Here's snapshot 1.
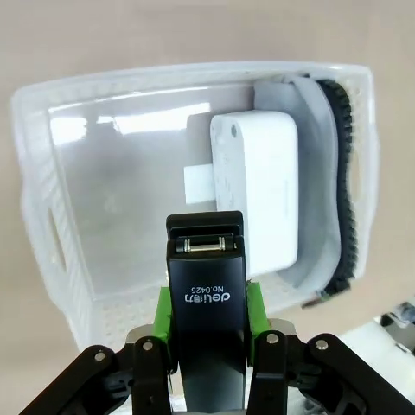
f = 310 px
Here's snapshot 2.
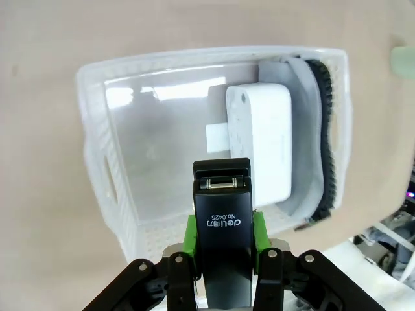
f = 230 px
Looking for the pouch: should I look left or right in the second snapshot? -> Right.
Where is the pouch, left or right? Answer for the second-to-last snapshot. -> Right.
